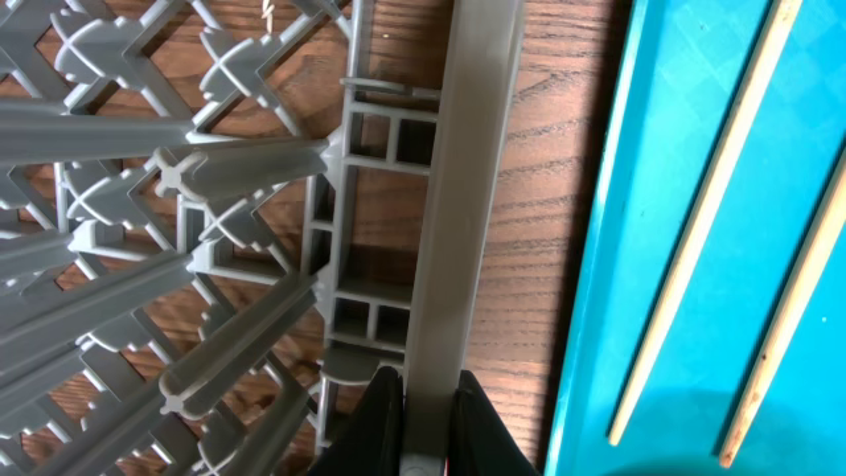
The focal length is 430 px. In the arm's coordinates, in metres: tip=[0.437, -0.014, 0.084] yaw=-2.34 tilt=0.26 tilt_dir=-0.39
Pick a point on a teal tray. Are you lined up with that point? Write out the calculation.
Teal tray: at (692, 35)
Going straight down, the gripper lands at: (420, 391)
Error right in the image ≈ 0.086 m
Error up in the image ≈ 0.093 m
Image right, in the arm's axes = (cos(yaw), sin(yaw)) = (cos(-2.34), sin(-2.34)) = (-0.696, -0.718)
Image up, in the arm's axes = (-sin(yaw), cos(yaw)) = (0.718, -0.696)
Move = error right × image right + error up × image up = 0.086 × (-0.696, -0.718) + 0.093 × (0.718, -0.696) = (0.007, -0.126) m
Goal = tip + move = (0.437, -0.014) + (0.007, -0.126) = (0.444, -0.140) m
Distance to move = √(0.007² + (-0.126)²) = 0.126 m
Lined up (within 0.02 m)? 0.126 ≥ 0.02, so no
